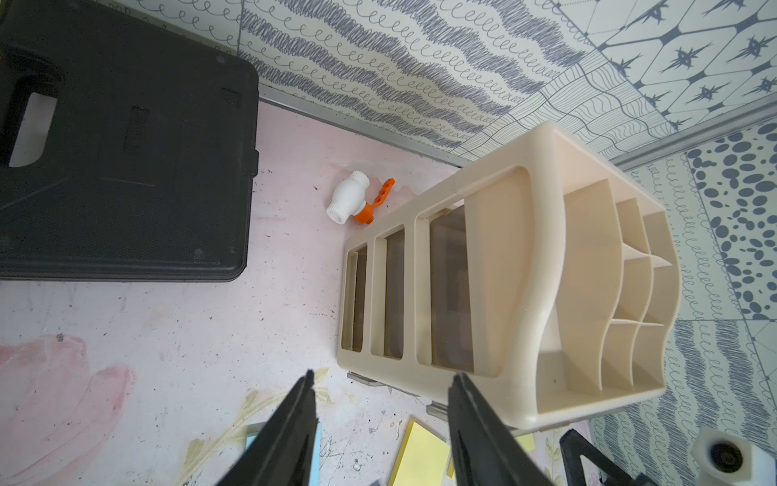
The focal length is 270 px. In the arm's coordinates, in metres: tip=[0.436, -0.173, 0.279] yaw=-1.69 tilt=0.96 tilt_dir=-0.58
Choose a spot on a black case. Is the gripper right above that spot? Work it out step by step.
Black case: at (130, 201)
Where the gripper would land: (259, 359)
Offset right in the picture ≈ -0.127 m
Offset up in the picture ≈ 0.118 m
Picture right, in the arm's axes = (cos(yaw), sin(yaw)) = (cos(-1.69), sin(-1.69)) = (-0.119, -0.993)
Picture up, in the arm's axes = (-sin(yaw), cos(yaw)) = (0.993, -0.119)
Move = offset right × picture right + offset up × picture up = -0.127 × (-0.119, -0.993) + 0.118 × (0.993, -0.119) = (0.132, 0.112) m
New position = tip + move = (0.436, -0.173) + (0.132, 0.112) = (0.568, -0.061) m
Distance to move = √(0.132² + 0.112²) = 0.173 m
Lined up (within 0.02 m)? 0.173 ≥ 0.02, so no
